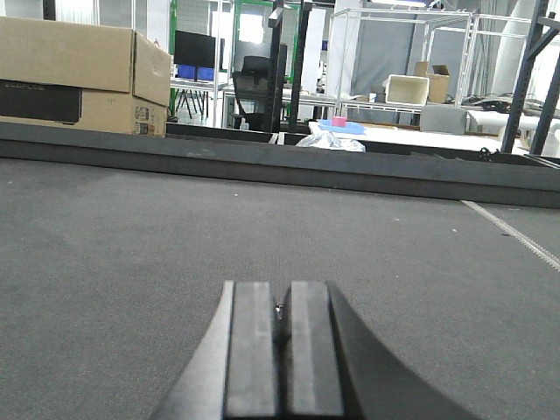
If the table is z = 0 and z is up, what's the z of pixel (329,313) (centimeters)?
19.1
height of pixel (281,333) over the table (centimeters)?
18.9
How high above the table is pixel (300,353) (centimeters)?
18.9
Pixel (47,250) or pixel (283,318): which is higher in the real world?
pixel (283,318)
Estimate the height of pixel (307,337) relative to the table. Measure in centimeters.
19.0
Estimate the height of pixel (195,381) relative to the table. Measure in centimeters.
18.6
